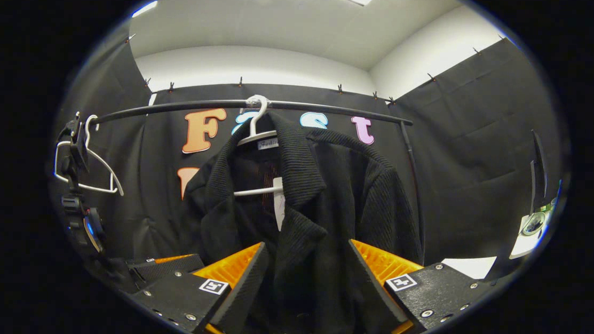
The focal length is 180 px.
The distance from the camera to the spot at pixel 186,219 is 26.2 centimeters.
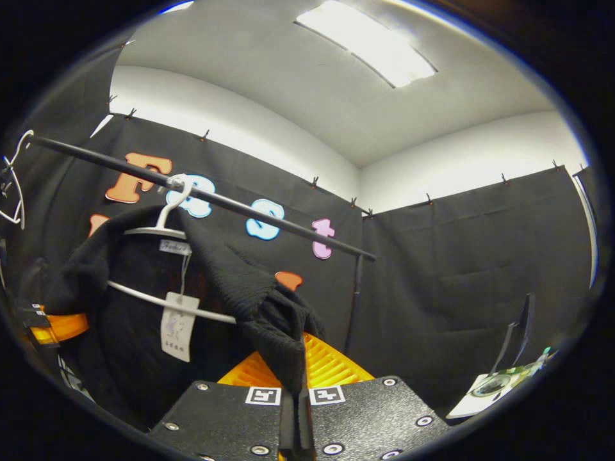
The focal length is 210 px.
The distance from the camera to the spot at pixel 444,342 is 77.2 centimeters.
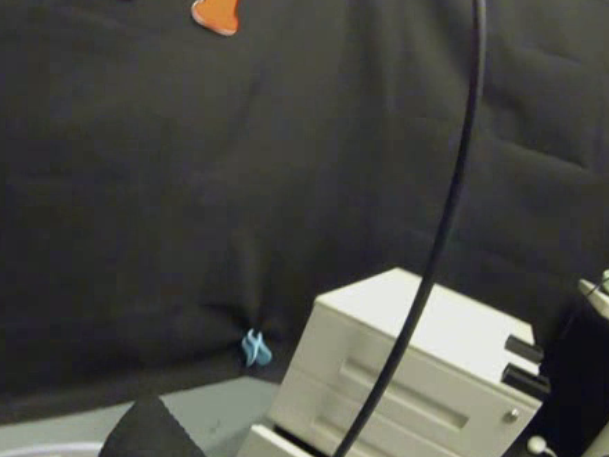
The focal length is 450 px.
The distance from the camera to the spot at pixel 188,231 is 100.6 centimeters.
